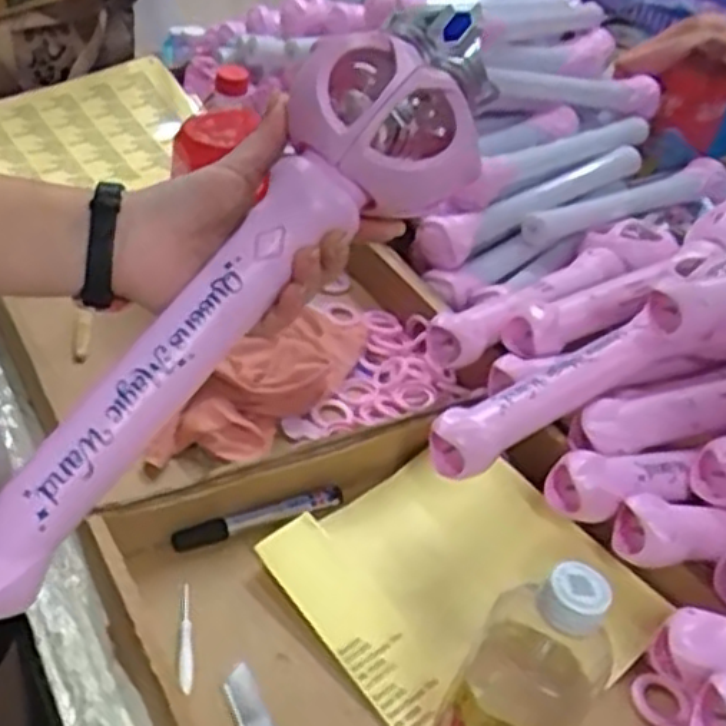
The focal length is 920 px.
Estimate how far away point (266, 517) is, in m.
0.676
